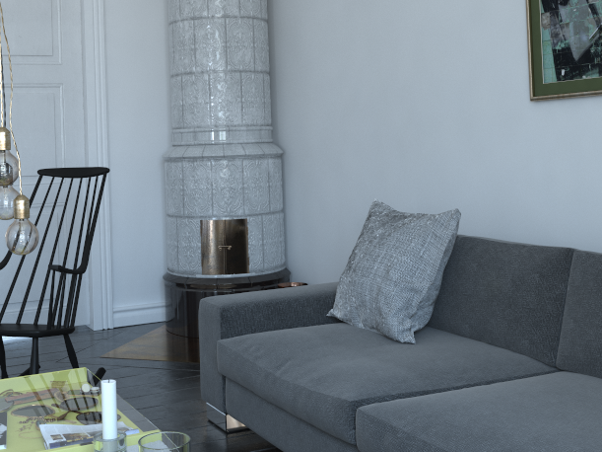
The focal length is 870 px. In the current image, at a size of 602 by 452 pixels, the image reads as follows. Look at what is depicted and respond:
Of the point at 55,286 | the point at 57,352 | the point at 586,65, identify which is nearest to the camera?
the point at 586,65

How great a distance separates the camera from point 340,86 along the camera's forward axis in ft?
15.1

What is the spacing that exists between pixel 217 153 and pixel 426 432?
289cm

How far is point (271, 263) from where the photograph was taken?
5.08 meters

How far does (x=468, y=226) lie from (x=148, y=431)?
6995 mm

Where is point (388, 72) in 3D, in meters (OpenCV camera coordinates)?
(0.43, -0.75, 4.22)

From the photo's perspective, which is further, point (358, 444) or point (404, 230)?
point (404, 230)

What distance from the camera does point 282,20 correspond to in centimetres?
513

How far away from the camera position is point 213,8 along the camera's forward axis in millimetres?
4850

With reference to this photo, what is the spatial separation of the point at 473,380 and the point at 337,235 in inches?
83.6

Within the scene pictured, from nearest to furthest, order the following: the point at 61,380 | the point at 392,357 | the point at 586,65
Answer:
the point at 392,357
the point at 586,65
the point at 61,380

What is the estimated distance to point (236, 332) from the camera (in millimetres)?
3355

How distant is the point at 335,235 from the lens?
4.79 metres

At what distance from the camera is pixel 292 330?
3.31 meters

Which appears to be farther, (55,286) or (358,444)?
(55,286)

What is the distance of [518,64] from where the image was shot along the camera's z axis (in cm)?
345

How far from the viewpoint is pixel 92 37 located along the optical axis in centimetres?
510

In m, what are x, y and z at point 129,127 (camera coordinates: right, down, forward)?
(-1.06, -0.60, 5.29)

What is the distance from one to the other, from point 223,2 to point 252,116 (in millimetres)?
680

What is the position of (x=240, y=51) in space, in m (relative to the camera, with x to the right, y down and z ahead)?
(-0.34, -1.00, 4.91)

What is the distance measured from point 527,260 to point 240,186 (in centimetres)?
225

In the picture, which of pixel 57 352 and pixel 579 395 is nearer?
pixel 579 395

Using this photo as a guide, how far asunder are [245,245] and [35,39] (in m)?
1.76
